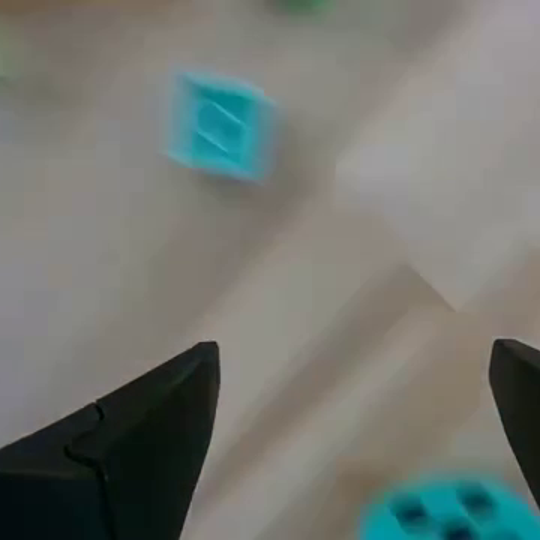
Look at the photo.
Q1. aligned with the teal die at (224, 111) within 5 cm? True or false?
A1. false

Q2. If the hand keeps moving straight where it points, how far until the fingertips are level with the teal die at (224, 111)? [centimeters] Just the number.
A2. 9.8

